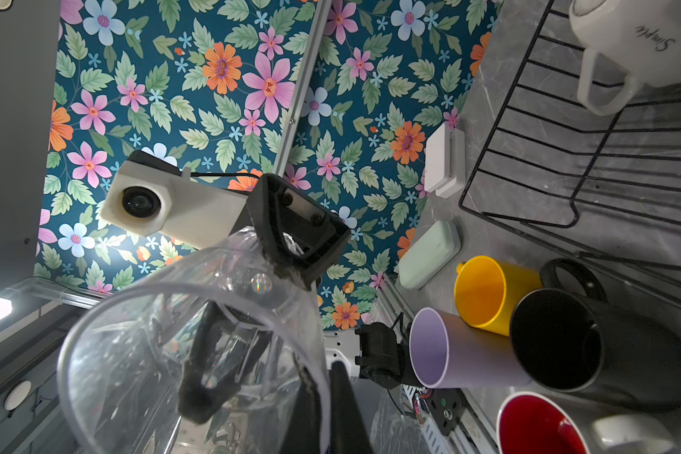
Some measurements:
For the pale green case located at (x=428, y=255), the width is 8 cm.
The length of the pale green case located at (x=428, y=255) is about 17 cm.
